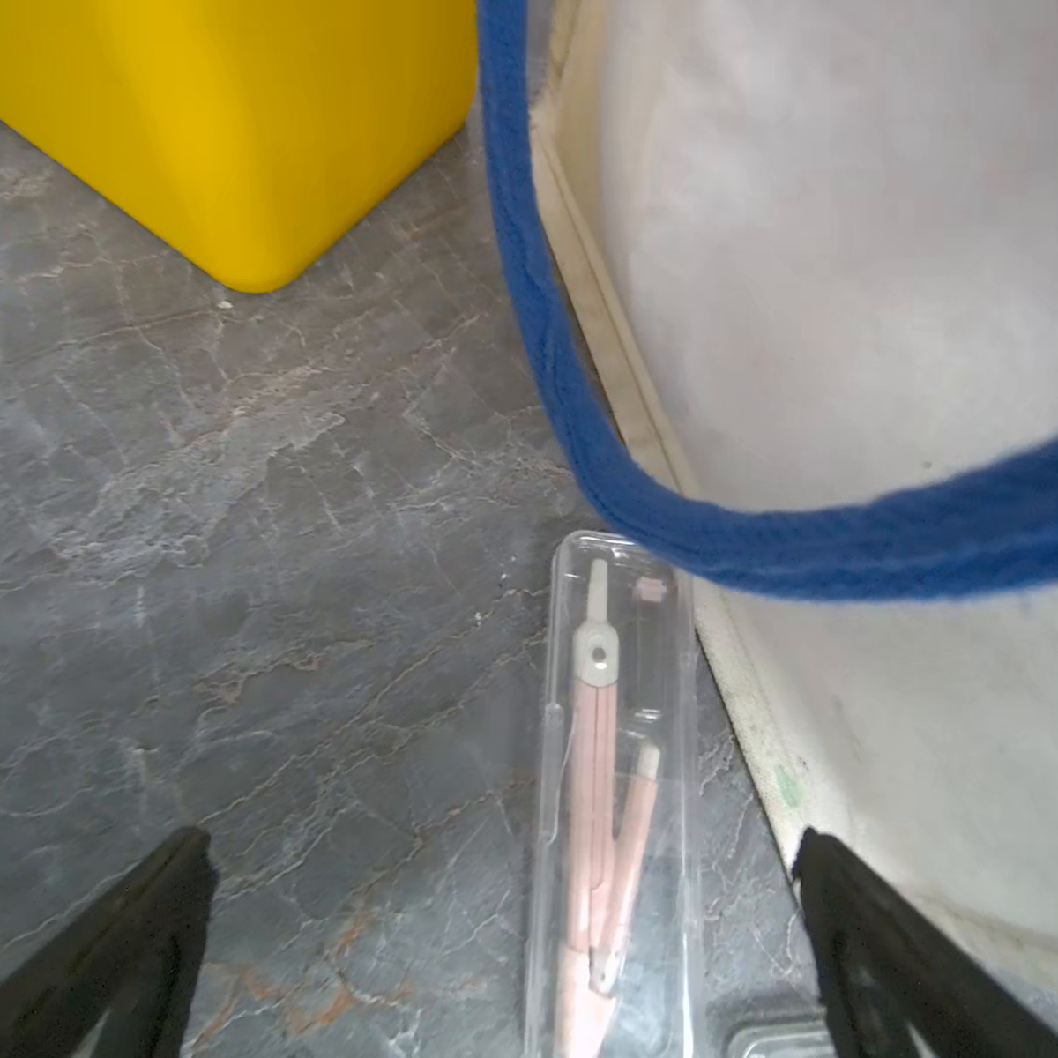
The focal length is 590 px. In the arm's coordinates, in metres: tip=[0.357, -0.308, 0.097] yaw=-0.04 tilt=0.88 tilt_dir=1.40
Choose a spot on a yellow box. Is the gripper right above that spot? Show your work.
Yellow box: pixel (247, 119)
Where the gripper would land: (461, 828)
Gap right in the picture: about -0.071 m
Gap up in the picture: about 0.171 m
Picture right, in the arm's axes = (cos(yaw), sin(yaw)) = (cos(-0.04), sin(-0.04)) = (0.999, -0.040)
Picture up, in the arm's axes = (-sin(yaw), cos(yaw)) = (0.040, 0.999)
Move = gap right * picture right + gap up * picture up = -0.071 * (0.999, -0.040) + 0.171 * (0.040, 0.999) = (-0.064, 0.174) m
Target = tip + move = (0.357, -0.308) + (-0.064, 0.174) = (0.293, -0.134) m
Distance to move = sqrt((-0.064)^2 + 0.174^2) = 0.185 m
Lined up (within 0.02 m)? 0.185 >= 0.02, so no
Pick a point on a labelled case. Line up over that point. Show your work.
Labelled case: pixel (617, 920)
Where the gripper would land: (461, 828)
Gap right in the picture: about 0.042 m
Gap up in the picture: about -0.020 m
Picture right, in the arm's axes = (cos(yaw), sin(yaw)) = (cos(-0.04), sin(-0.04)) = (0.999, -0.040)
Picture up, in the arm's axes = (-sin(yaw), cos(yaw)) = (0.040, 0.999)
Move = gap right * picture right + gap up * picture up = 0.042 * (0.999, -0.040) + (-0.020) * (0.040, 0.999) = (0.041, -0.022) m
Target = tip + move = (0.357, -0.308) + (0.041, -0.022) = (0.398, -0.330) m
Distance to move = sqrt(0.041^2 + (-0.022)^2) = 0.047 m
Lined up before moving (within 0.02 m)? 0.047 >= 0.02, so no
